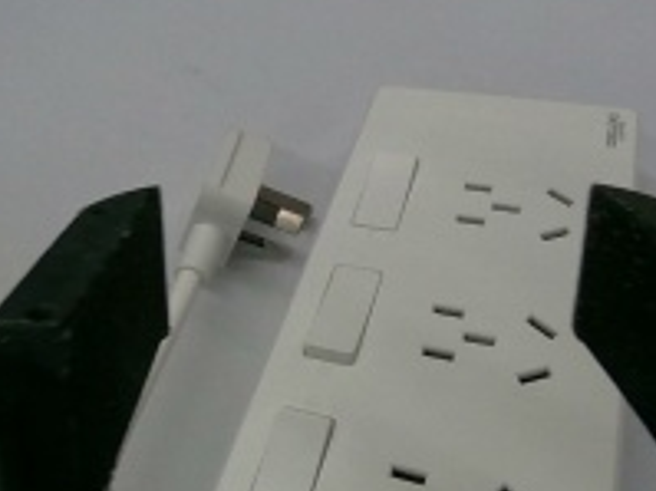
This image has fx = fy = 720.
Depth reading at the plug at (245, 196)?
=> About 21.3 centimetres
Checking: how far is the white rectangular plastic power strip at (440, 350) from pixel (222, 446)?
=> About 6.6 centimetres
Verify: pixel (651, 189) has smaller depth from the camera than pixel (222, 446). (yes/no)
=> No
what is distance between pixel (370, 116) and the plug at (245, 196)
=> About 5.5 centimetres
